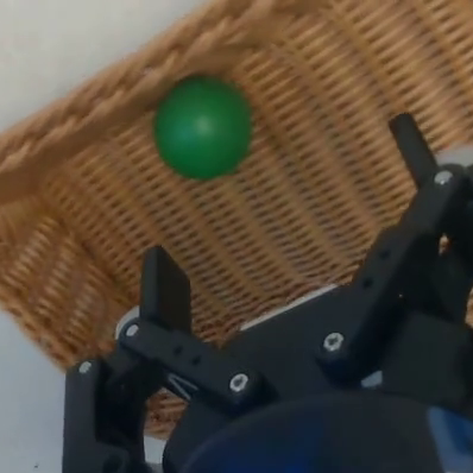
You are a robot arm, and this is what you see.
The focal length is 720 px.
(1) Regarding the picture, is the small green ball down or up from the basket at (51, 213)?
Solution: up
(2) The basket at (51, 213) is the target. Which way does the small green ball have to move in the image to reach it, right or left?
Solution: left
(3) Is the small green ball broader than 2.3 centimeters? (Y/N)
Solution: Y
